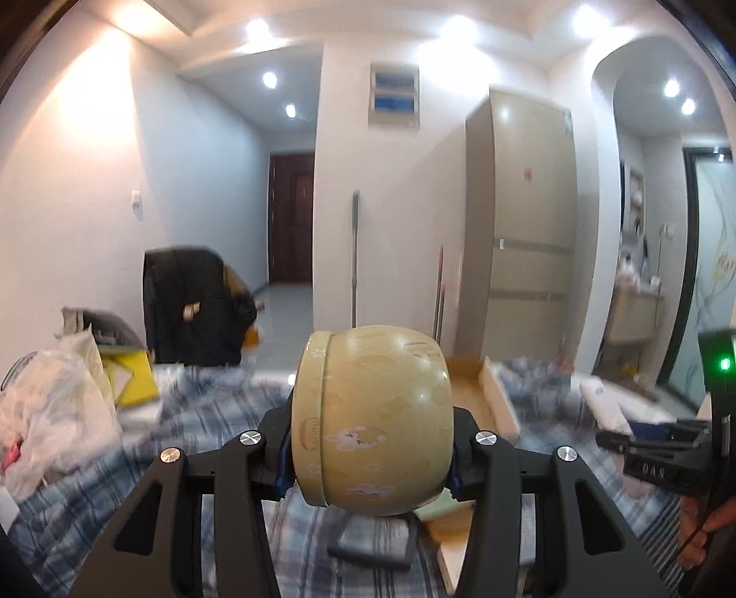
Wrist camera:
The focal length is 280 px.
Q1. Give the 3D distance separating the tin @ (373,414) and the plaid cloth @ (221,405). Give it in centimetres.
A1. roughly 35.3 centimetres

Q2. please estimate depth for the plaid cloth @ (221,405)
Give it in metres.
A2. roughly 0.339 metres

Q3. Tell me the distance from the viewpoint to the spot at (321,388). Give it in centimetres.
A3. roughly 7.6 centimetres

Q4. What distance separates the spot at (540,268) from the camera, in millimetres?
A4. roughly 1234 millimetres

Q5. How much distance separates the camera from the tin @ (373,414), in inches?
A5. roughly 2.8 inches

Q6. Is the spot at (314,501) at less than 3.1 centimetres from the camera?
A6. nope

